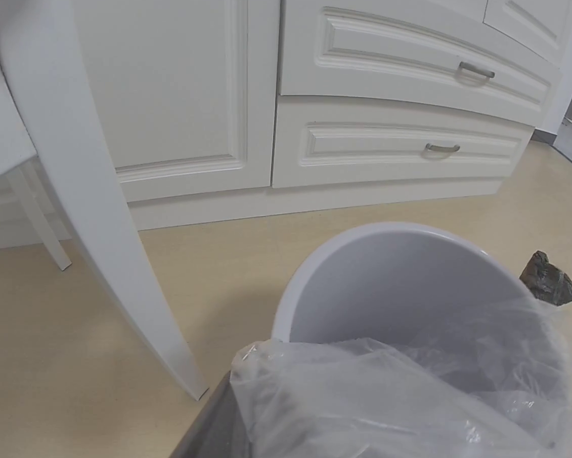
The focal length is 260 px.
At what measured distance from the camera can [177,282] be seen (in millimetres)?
426

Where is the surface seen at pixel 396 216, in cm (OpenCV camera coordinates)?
(26.9, -3.1, 62.2)

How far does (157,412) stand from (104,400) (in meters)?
0.080

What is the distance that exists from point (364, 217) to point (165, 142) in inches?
17.79

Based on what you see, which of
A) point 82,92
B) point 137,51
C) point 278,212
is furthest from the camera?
point 278,212

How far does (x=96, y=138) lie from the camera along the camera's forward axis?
7.6 cm

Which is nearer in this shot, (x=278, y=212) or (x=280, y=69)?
(x=280, y=69)

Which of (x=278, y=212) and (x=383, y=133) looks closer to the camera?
(x=383, y=133)

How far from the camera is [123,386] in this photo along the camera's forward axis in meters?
0.283

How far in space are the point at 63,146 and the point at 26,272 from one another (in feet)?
1.862

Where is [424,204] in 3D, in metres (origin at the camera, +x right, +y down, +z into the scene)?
(0.374, -0.066, 0.673)

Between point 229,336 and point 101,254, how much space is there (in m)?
0.311

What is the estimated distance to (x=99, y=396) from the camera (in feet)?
0.869

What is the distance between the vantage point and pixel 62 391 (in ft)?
0.828

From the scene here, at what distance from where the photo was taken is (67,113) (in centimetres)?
6.2

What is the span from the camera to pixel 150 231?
505mm

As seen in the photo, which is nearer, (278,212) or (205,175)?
(205,175)

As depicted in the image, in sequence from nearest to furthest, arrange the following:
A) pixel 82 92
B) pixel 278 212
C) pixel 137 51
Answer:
pixel 82 92, pixel 137 51, pixel 278 212

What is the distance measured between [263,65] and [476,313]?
398mm

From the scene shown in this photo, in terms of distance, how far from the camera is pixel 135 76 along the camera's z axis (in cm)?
30.1

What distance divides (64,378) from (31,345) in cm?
10.0

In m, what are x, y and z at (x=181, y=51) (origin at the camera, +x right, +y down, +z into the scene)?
(-0.135, -0.245, 0.301)

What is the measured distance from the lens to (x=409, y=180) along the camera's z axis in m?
0.615
